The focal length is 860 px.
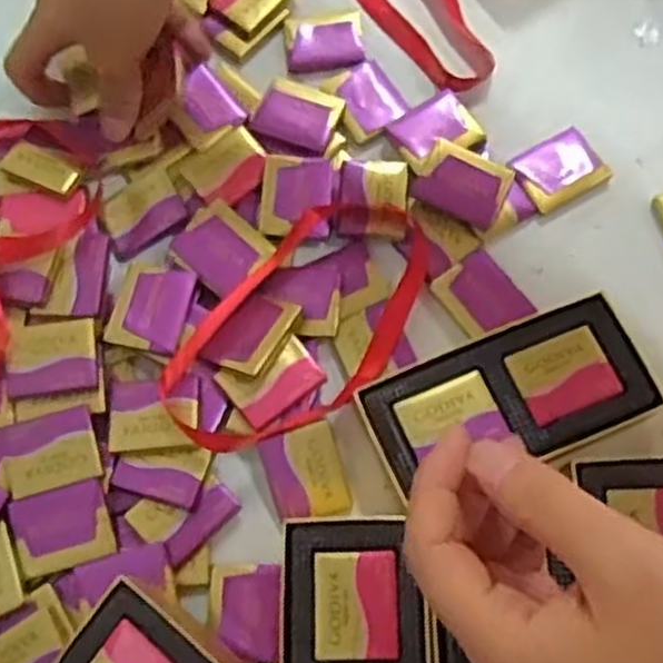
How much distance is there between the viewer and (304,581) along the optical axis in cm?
33.3

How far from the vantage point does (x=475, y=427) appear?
1.136 ft

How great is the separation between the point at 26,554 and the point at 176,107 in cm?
21.7

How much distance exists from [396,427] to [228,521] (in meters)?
0.083

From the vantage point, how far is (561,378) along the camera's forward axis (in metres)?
0.353

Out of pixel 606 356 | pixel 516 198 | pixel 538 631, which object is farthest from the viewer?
pixel 516 198

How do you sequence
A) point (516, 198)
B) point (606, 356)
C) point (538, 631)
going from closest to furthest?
point (538, 631)
point (606, 356)
point (516, 198)

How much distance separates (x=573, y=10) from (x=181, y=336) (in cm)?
26.2

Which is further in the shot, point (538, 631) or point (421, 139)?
point (421, 139)

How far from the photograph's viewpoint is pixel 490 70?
0.431 m

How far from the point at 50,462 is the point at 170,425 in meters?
0.052

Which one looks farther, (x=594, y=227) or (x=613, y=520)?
(x=594, y=227)

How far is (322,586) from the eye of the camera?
1.087 feet

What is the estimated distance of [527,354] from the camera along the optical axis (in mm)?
356

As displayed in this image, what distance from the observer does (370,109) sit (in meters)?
0.422

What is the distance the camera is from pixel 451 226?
0.399m

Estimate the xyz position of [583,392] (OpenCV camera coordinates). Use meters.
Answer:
(0.102, 0.024, 0.350)

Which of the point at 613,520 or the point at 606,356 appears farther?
the point at 606,356

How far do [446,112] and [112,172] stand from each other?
0.541 feet

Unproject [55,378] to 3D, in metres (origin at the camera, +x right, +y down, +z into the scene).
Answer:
(-0.119, 0.020, 0.368)

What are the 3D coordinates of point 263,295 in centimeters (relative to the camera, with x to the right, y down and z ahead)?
(-3.1, -1.6, 38.4)

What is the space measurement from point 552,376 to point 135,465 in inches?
6.98

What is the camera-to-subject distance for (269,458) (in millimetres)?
365
